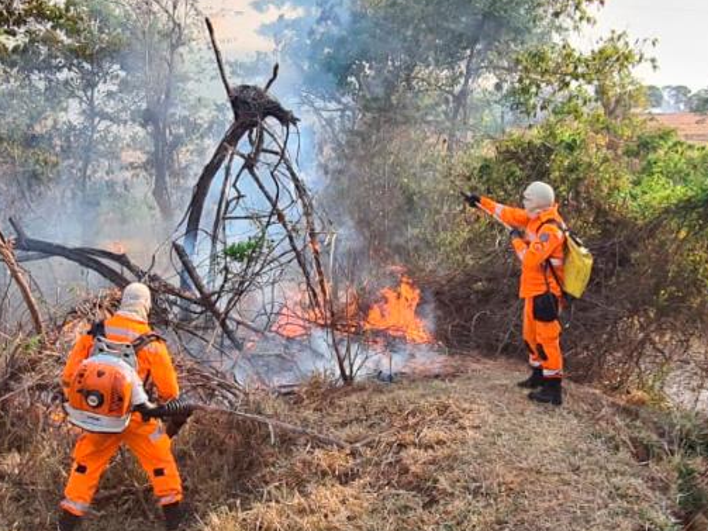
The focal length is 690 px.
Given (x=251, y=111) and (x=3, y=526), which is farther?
(x=251, y=111)

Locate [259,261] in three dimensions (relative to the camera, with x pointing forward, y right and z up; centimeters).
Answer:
(664, -91, 4)

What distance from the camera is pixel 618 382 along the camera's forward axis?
25.7 feet

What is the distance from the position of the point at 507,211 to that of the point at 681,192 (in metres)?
3.17

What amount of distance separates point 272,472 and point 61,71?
12.2m

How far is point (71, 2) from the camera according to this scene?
549 inches

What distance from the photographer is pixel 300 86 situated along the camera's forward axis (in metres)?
15.7

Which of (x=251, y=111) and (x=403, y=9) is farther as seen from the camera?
(x=403, y=9)

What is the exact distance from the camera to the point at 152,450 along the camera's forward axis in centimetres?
450

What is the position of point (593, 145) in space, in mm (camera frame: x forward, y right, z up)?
(9514, 3207, 1609)

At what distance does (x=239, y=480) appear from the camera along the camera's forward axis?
5.10m

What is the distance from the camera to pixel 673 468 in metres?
4.94

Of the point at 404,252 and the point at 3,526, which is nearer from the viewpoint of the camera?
the point at 3,526

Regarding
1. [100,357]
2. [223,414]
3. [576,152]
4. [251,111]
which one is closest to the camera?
[100,357]

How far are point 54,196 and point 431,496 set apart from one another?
1185 centimetres

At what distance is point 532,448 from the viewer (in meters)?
4.95

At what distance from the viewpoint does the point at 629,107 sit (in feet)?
48.6

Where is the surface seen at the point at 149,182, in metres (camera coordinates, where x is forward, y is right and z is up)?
(15.73, -4.72, 1.92)

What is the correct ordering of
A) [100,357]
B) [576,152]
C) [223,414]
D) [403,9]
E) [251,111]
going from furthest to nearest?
1. [403,9]
2. [576,152]
3. [251,111]
4. [223,414]
5. [100,357]

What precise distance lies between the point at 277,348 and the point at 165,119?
9100mm

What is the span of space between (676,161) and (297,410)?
803cm

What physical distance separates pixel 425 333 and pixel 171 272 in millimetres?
6398

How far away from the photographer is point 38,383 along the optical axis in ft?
17.7
